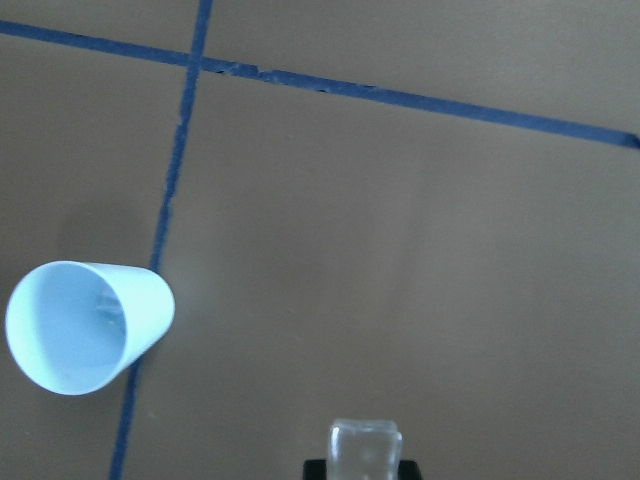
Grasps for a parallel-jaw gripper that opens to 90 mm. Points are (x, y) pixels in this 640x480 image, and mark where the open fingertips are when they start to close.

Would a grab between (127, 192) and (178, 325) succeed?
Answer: No

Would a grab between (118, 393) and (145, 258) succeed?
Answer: Yes

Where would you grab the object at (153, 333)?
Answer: [[86, 251], [126, 380]]

